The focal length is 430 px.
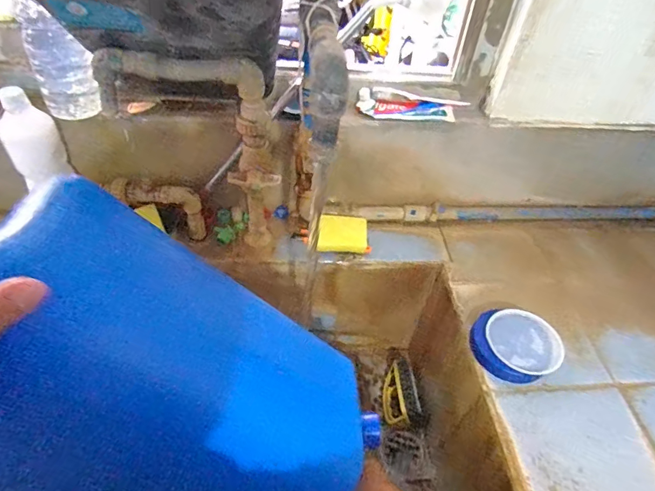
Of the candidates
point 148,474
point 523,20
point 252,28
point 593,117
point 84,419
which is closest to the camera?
point 84,419

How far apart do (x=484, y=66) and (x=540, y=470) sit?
618 mm

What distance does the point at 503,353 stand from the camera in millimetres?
641

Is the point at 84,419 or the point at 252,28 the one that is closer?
the point at 84,419

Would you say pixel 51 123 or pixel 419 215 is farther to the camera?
pixel 419 215

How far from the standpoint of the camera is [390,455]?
32.62 inches

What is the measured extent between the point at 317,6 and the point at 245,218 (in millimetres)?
457

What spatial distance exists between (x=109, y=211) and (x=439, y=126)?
58.5 centimetres

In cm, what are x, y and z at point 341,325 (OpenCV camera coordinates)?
(3.0, 16.9, 92.5)

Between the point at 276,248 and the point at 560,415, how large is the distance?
20.23 inches

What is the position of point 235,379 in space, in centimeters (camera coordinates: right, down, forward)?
(-9.7, 14.1, 46.3)

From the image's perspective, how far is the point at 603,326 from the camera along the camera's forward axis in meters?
0.709

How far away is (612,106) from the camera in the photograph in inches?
29.34

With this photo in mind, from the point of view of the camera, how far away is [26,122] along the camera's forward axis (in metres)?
0.632

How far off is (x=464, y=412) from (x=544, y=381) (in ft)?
0.436

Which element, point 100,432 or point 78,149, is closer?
point 100,432

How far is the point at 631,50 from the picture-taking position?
68.2 cm

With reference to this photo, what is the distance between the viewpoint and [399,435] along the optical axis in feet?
2.815

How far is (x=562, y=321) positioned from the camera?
2.316 ft

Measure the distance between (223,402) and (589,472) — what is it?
0.476 meters

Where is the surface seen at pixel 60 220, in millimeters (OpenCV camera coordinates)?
(-200, -19, 325)

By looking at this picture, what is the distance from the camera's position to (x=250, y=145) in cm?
62.2

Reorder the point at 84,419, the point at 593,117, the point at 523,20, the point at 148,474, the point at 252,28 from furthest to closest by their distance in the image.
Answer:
the point at 593,117 > the point at 523,20 > the point at 252,28 > the point at 148,474 > the point at 84,419
